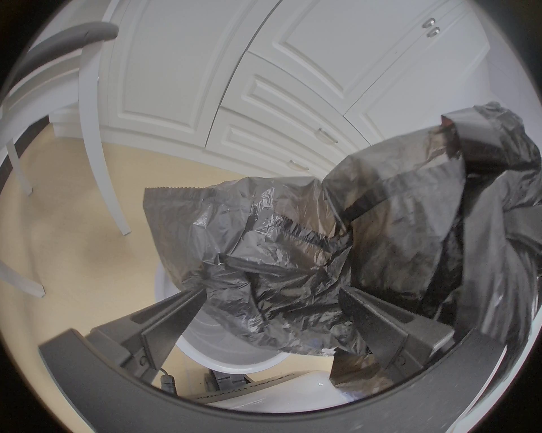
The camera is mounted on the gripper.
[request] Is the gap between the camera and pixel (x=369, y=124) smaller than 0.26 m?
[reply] no
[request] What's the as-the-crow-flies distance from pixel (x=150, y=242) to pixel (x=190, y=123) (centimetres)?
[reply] 40.1
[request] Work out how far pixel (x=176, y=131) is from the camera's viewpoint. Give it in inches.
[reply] 16.4
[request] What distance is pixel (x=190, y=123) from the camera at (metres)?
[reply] 0.408
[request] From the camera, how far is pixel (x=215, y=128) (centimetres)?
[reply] 44.2
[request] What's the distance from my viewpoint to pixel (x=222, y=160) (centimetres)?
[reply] 57.2
